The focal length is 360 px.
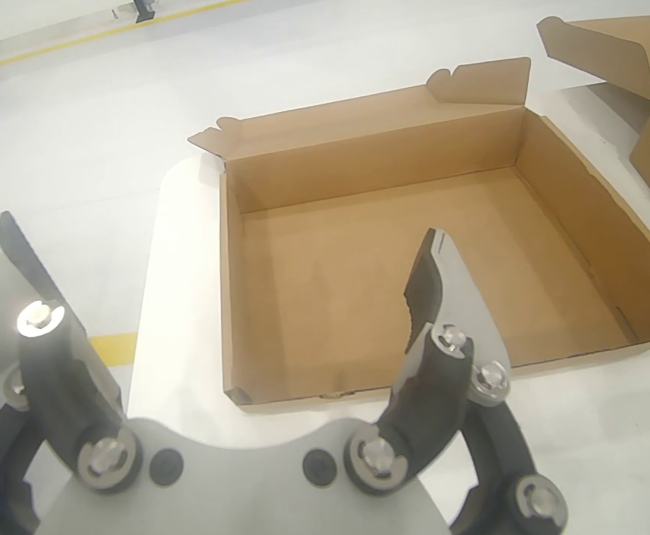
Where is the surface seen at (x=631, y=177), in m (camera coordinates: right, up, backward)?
(0.313, 0.092, -0.408)

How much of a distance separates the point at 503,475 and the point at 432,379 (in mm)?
21

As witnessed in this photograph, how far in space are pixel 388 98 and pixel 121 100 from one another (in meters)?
1.87

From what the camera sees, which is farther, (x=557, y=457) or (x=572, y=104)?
(x=572, y=104)

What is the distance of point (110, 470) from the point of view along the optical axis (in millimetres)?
59

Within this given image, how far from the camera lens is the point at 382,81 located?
5.565 ft

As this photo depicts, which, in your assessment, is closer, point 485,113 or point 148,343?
point 148,343

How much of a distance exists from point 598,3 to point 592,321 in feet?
8.29

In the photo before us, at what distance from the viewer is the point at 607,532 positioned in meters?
0.26

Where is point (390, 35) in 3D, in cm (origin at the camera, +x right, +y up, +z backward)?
(37.2, 125.8, -190.7)

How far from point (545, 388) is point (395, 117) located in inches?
11.31

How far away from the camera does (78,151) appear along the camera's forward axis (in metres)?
1.57

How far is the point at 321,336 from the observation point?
32.9 cm

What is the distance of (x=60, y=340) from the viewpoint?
71mm

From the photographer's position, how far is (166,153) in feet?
5.00

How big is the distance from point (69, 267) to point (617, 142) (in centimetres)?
152.8

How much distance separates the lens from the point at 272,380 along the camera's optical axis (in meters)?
0.31

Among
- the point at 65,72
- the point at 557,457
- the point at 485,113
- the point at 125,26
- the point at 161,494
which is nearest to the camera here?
the point at 161,494

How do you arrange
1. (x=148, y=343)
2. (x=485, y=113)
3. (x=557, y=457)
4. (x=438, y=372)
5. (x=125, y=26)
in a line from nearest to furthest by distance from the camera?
(x=438, y=372) < (x=557, y=457) < (x=148, y=343) < (x=485, y=113) < (x=125, y=26)

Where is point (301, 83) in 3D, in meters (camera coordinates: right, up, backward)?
(-0.105, 0.919, -1.730)

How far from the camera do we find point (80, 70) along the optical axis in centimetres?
200.2

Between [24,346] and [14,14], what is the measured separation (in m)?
3.57

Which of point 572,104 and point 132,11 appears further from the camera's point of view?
point 132,11
